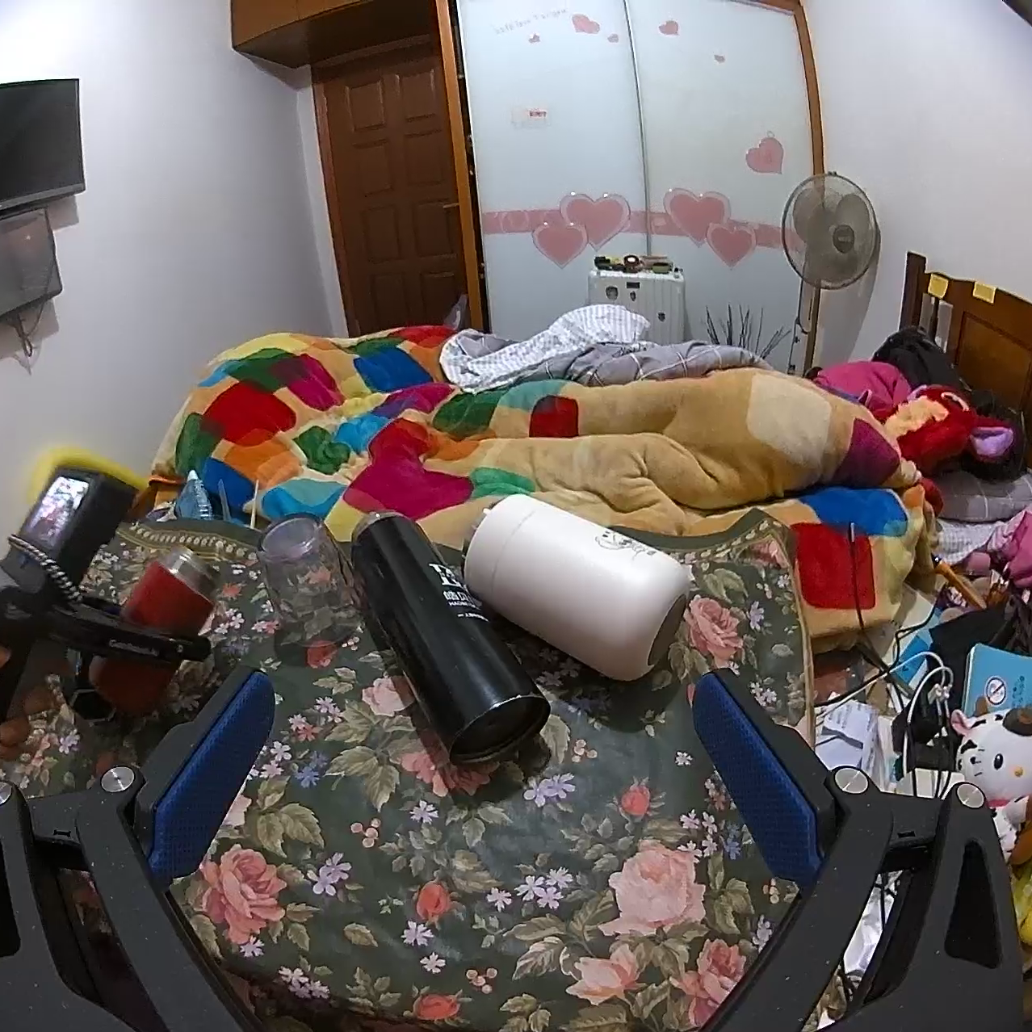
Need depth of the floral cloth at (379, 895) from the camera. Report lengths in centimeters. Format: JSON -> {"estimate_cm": 21.7}
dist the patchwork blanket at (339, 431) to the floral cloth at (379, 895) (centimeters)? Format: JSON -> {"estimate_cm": 80.4}
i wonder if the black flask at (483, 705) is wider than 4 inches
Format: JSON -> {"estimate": false}
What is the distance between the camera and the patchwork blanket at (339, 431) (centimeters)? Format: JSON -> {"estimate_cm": 89.2}
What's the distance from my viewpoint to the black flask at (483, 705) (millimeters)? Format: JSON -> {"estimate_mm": 244}
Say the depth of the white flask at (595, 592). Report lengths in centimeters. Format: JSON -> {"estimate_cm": 27.9}
